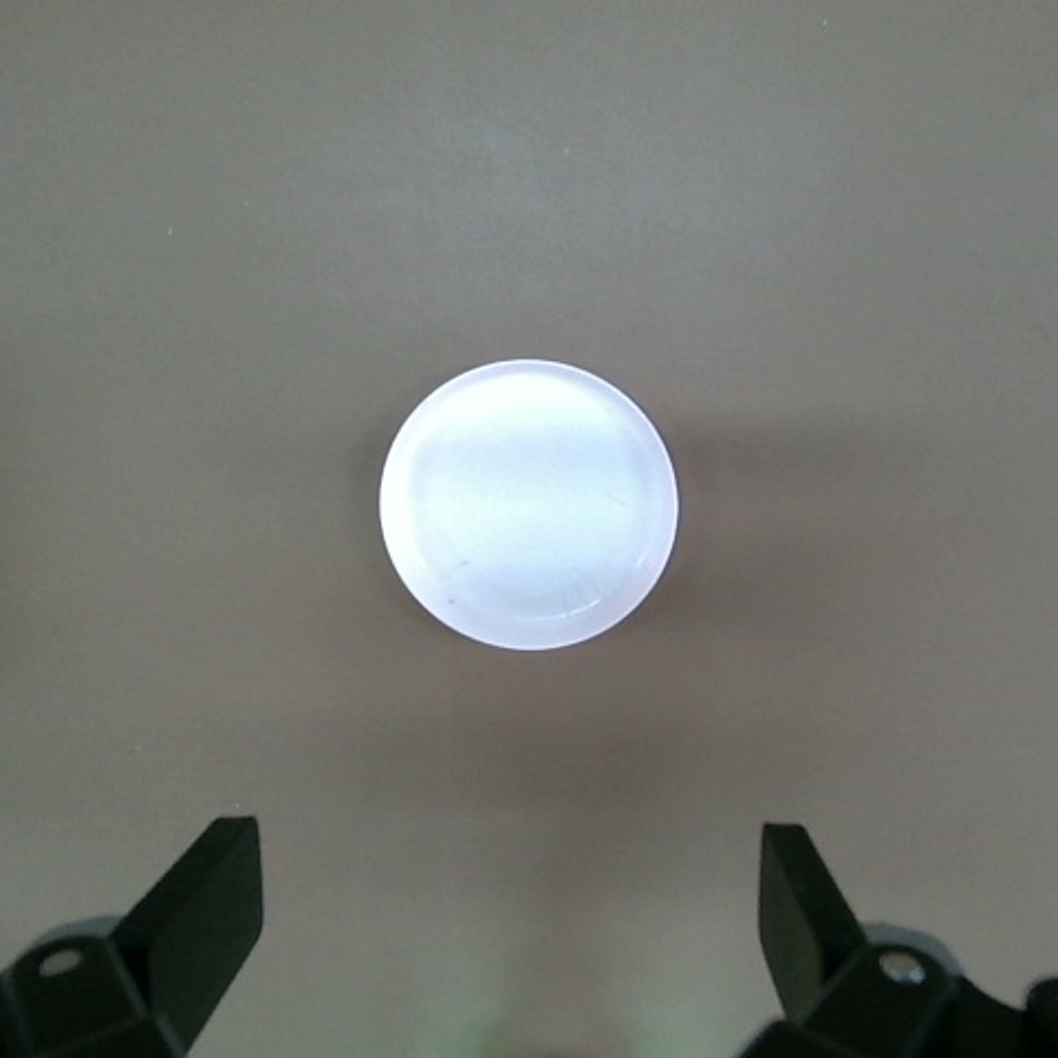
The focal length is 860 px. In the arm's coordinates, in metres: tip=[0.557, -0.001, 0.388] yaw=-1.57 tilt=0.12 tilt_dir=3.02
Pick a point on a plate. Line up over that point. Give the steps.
Plate: at (527, 501)
Going straight down, the gripper lands at: (559, 484)
Offset right in the image ~ -0.020 m
Offset up in the image ~ -0.011 m
Image right, in the arm's axes = (cos(yaw), sin(yaw)) = (cos(-1.57), sin(-1.57)) = (0.001, -1.000)
Image up, in the arm's axes = (-sin(yaw), cos(yaw)) = (1.000, 0.001)
Move = offset right * image right + offset up * image up = -0.020 * (0.001, -1.000) + (-0.011) * (1.000, 0.001) = (-0.011, 0.020) m
Target = tip + move = (0.557, -0.001) + (-0.011, 0.020) = (0.546, 0.019) m
Length of the move = sqrt((-0.011)**2 + 0.020**2) = 0.023 m
Lined up already (within 0.02 m)? 0.023 >= 0.02, so no
